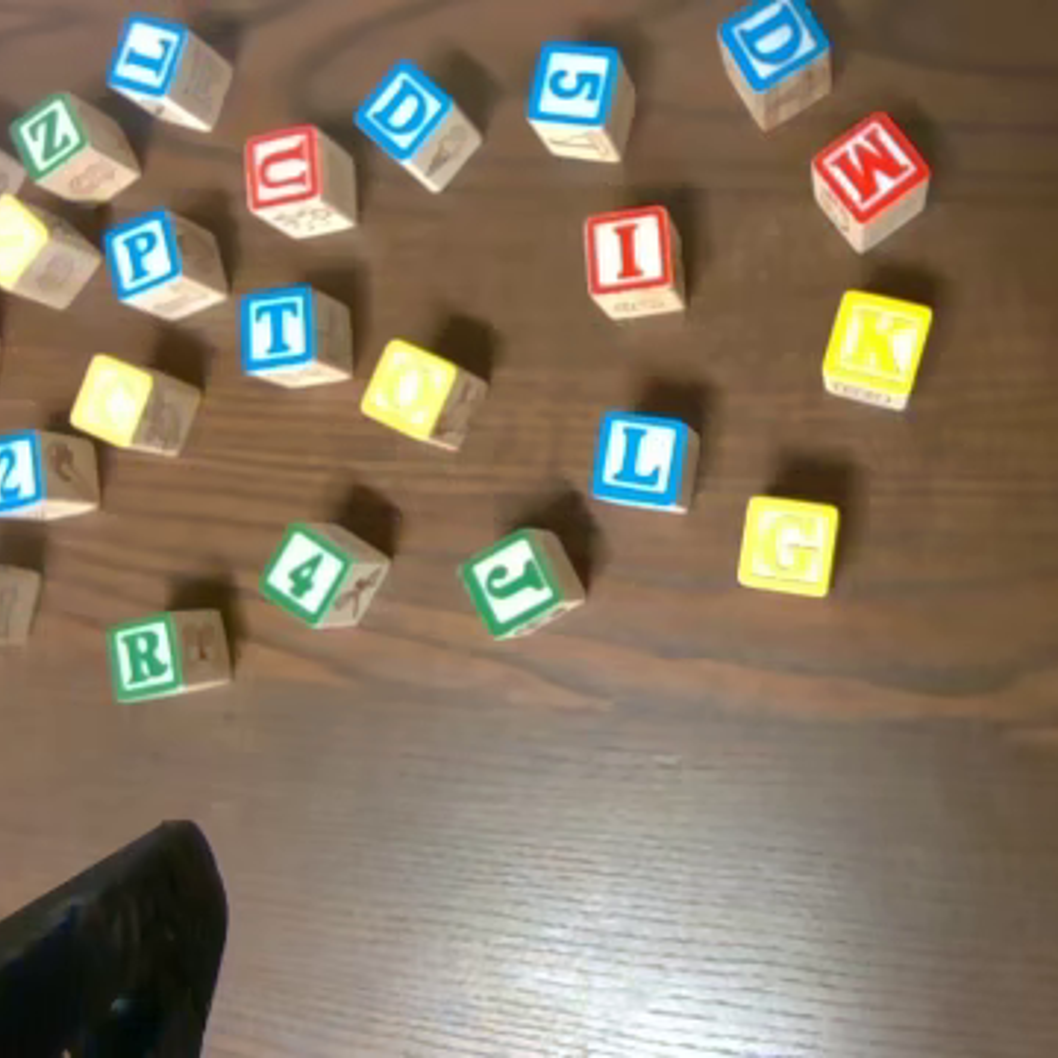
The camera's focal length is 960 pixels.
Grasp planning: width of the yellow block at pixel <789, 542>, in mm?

29

